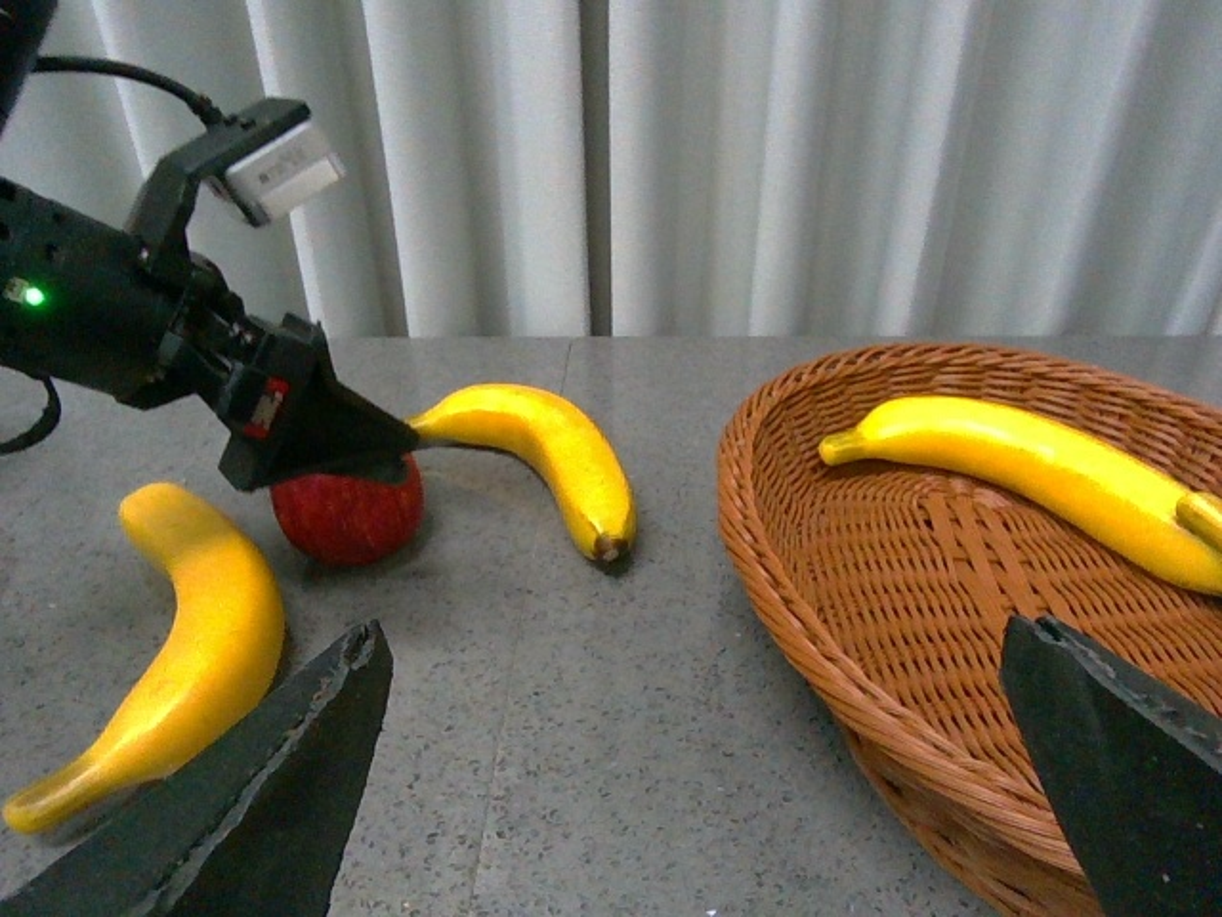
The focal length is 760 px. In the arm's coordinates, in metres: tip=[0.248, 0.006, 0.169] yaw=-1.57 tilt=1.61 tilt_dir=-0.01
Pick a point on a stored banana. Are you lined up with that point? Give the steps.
Stored banana: at (1033, 469)
Going straight down, the gripper lands: below the picture
Error right in the picture ≈ 0.197 m
Error up in the picture ≈ 0.251 m
Picture right, in the arm's axes = (cos(yaw), sin(yaw)) = (cos(-1.57), sin(-1.57)) = (0.001, -1.000)
Picture up, in the arm's axes = (-sin(yaw), cos(yaw)) = (1.000, 0.001)
Move = error right · picture right + error up · picture up = 0.197 · (0.001, -1.000) + 0.251 · (1.000, 0.001) = (0.251, -0.197) m
Target = tip + move = (0.248, 0.006) + (0.251, -0.197) = (0.499, -0.191) m
Distance to move = √(0.251² + (-0.197)²) = 0.319 m
Lined up (within 0.02 m)? 0.319 ≥ 0.02, so no
